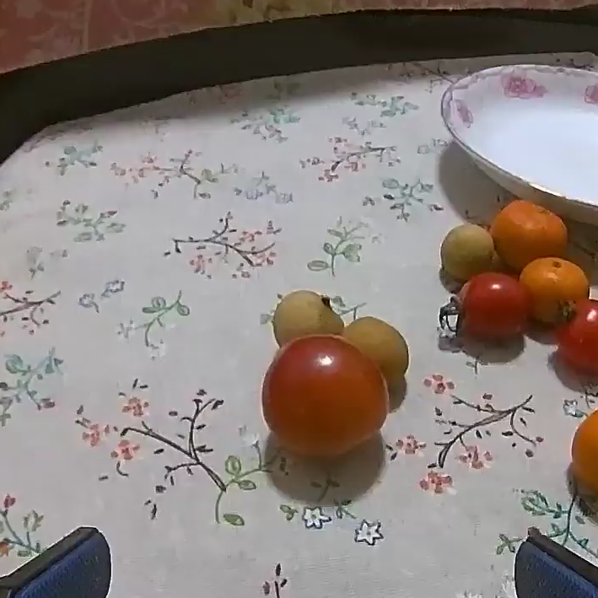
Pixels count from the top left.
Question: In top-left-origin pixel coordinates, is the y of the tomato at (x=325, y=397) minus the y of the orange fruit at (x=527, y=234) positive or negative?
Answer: Positive

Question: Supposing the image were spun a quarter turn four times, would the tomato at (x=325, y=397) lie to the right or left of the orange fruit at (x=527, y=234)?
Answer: Left

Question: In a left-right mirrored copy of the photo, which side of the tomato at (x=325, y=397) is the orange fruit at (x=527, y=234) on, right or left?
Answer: Left

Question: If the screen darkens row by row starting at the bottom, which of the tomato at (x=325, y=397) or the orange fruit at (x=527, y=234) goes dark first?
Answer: The tomato

